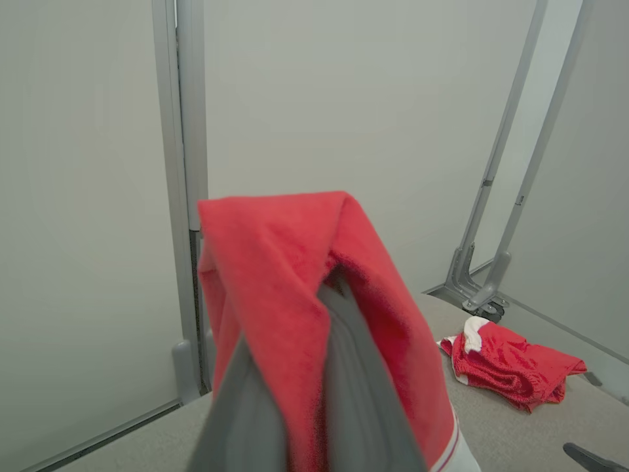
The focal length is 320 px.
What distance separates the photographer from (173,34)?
1.169ft

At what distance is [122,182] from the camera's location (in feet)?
1.295

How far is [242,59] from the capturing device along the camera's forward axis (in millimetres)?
416

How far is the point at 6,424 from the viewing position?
429 millimetres

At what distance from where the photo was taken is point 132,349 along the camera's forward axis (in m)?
0.505

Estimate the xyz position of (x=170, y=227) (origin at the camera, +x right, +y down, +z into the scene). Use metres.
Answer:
(-0.209, -0.013, 0.461)

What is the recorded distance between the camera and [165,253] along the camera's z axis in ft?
1.545

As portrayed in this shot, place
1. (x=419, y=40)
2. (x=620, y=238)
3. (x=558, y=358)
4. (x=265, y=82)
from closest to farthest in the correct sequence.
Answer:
(x=265, y=82)
(x=558, y=358)
(x=419, y=40)
(x=620, y=238)

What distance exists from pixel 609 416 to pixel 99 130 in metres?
0.791

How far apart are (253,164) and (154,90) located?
0.554 ft

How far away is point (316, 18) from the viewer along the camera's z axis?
45.4 cm

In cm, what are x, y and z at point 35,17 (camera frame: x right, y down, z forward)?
(-26.7, -20.9, 28.1)

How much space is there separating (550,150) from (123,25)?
1022mm

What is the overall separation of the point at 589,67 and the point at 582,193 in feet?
1.059

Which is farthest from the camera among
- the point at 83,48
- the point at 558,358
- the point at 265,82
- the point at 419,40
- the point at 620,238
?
the point at 620,238

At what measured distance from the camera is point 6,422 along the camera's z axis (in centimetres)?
42.7

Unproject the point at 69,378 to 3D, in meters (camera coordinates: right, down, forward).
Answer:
(-0.362, 0.211, 0.461)

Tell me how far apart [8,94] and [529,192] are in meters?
1.138

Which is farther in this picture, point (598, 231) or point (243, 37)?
point (598, 231)

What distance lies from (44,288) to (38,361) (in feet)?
0.377

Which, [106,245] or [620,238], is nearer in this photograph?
[106,245]

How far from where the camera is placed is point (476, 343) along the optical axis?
1.748 feet
